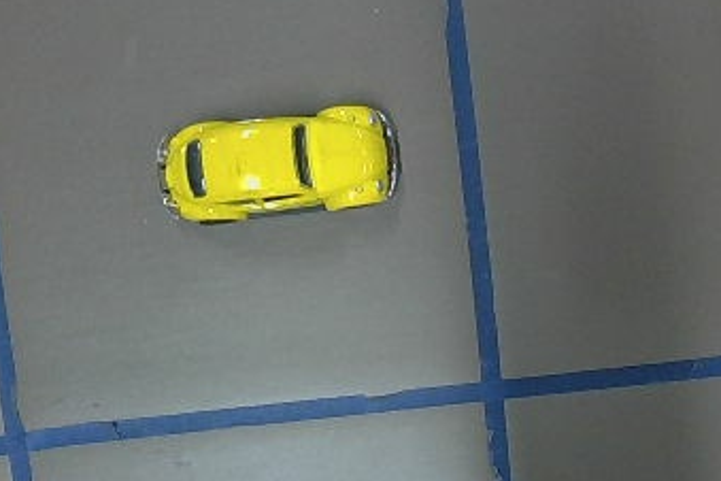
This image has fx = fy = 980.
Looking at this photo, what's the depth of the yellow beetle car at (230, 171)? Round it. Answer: 46 cm
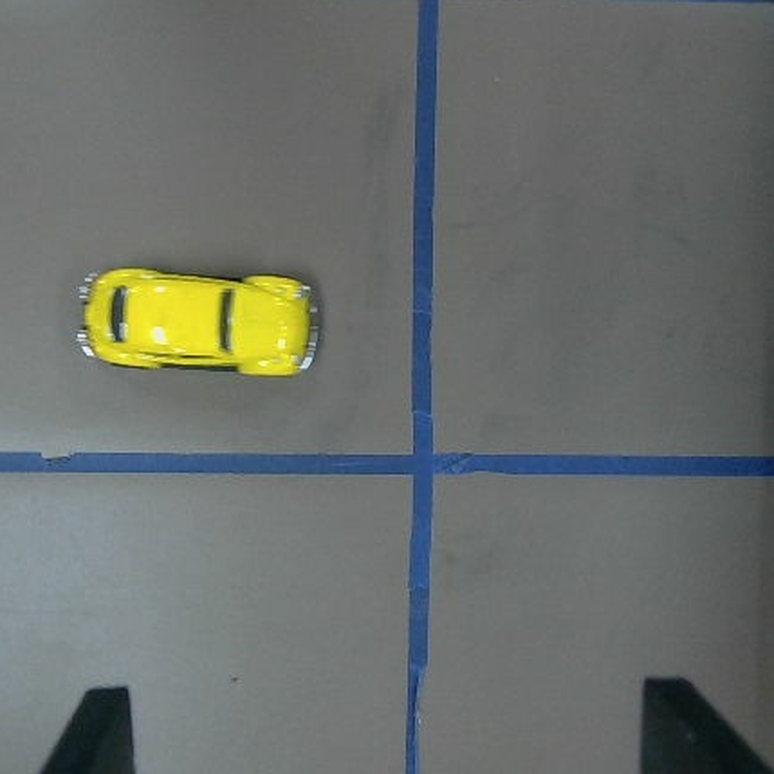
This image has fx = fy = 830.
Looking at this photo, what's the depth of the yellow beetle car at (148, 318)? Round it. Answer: 40 cm
